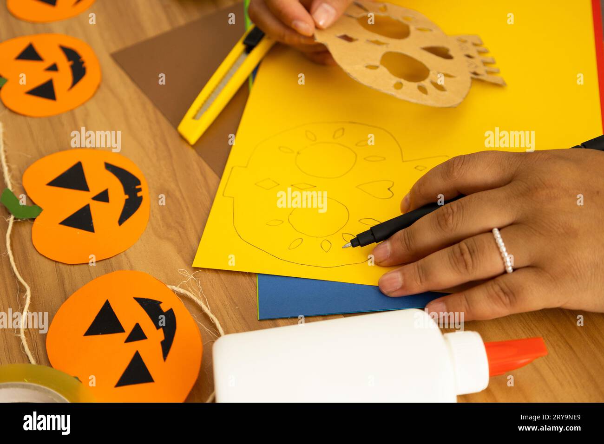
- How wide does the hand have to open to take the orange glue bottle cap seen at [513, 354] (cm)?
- about 1.6 centimetres
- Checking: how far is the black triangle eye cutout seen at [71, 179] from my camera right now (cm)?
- about 54.6 centimetres
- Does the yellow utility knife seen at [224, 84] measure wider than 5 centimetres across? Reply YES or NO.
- NO
